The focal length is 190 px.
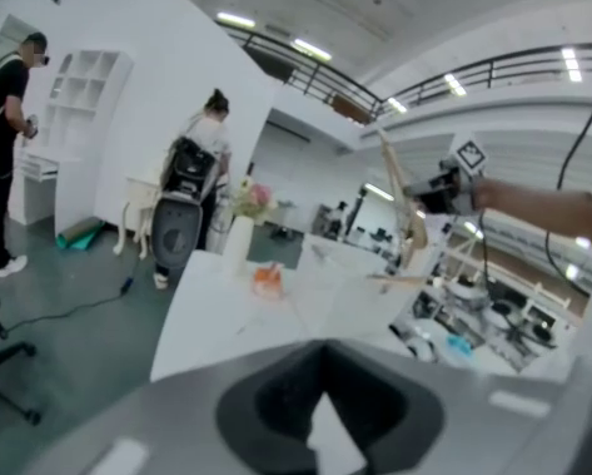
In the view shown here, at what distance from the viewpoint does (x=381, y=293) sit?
0.459 meters

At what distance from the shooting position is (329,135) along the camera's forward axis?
3395mm

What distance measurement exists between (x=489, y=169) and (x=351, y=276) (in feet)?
10.882

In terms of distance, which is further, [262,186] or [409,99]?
[409,99]

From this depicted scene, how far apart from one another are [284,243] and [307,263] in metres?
3.321

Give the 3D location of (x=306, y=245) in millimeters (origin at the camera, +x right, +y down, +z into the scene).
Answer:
(30, 23, 572)

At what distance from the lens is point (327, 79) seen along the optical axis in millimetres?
3527

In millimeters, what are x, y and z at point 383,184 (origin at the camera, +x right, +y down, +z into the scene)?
(2604, -1623, 5202)

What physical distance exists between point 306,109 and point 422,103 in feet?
6.625

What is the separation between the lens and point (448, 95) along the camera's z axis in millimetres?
1845

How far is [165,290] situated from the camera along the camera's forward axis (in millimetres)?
1405

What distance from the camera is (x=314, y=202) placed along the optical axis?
489.8 centimetres

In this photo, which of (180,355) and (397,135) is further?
(397,135)

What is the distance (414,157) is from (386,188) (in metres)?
2.026

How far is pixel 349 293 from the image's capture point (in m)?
0.419

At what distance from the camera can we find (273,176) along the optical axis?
14.650ft

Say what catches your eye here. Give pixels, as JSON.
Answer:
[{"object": "held hanger", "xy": [403, 194]}]

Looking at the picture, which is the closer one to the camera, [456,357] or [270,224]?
[456,357]
